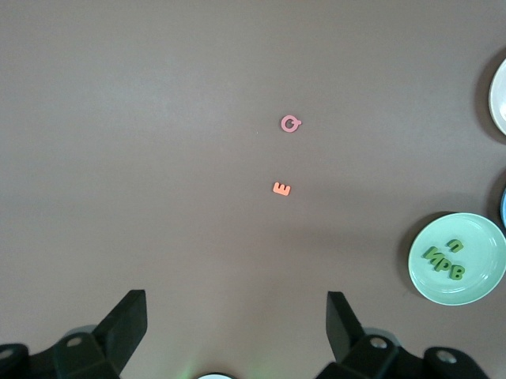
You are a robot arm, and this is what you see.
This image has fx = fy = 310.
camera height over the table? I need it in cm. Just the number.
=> 62.1
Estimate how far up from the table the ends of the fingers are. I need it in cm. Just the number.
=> 46.9
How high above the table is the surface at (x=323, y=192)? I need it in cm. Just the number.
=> 0.0
